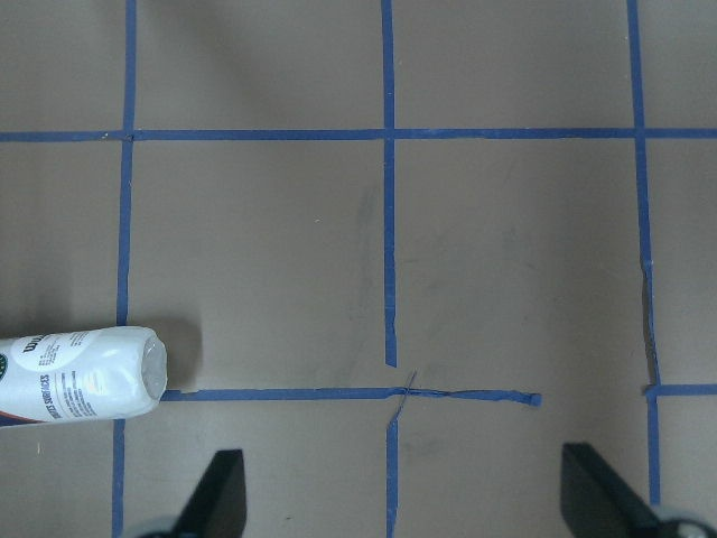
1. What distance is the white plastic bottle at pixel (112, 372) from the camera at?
It's roughly 15.6 inches from the lens.
